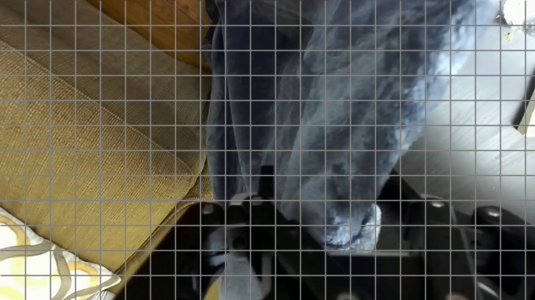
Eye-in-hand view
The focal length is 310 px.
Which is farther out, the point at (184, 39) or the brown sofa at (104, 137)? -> The point at (184, 39)
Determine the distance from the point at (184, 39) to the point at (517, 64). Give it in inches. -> Approximately 30.8 inches
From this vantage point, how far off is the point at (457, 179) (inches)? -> Approximately 20.5 inches
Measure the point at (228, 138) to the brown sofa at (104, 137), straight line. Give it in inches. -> Approximately 8.4 inches
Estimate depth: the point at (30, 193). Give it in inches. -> Approximately 22.3 inches
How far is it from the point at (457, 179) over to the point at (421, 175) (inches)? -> Approximately 2.4 inches
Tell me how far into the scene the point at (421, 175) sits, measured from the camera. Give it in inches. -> Approximately 20.4 inches
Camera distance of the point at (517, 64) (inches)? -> Approximately 16.3 inches
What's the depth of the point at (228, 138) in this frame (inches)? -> Approximately 22.1 inches
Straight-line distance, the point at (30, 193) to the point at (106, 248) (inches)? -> Approximately 7.2 inches
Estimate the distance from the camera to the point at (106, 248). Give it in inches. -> Approximately 25.8 inches
